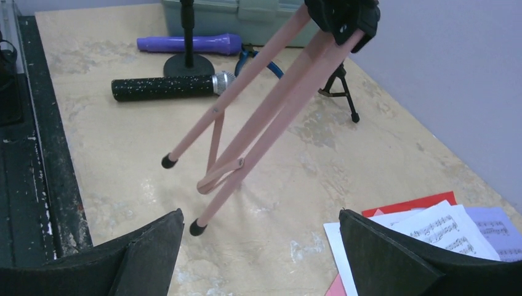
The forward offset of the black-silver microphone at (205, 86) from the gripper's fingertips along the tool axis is 15.7 in.
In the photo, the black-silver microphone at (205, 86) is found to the left of the gripper.
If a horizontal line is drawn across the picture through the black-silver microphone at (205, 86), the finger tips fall below it.
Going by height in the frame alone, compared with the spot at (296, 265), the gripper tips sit higher.
